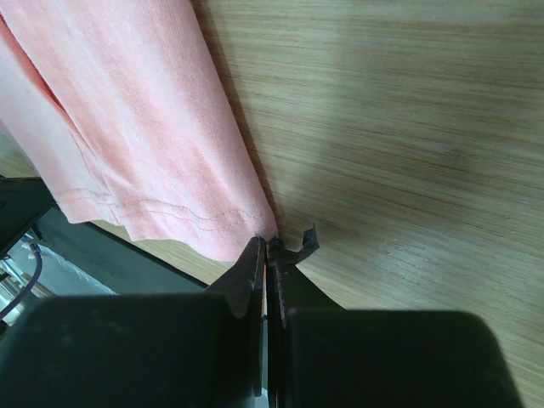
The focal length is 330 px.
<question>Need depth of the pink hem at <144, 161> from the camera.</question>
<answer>16.2 centimeters</answer>
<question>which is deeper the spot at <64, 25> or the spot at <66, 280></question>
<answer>The spot at <66, 280></answer>
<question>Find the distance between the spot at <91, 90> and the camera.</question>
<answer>15.3 centimeters</answer>
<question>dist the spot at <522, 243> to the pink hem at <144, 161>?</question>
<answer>15.2 centimeters</answer>
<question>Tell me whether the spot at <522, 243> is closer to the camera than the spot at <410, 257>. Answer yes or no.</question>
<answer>Yes</answer>
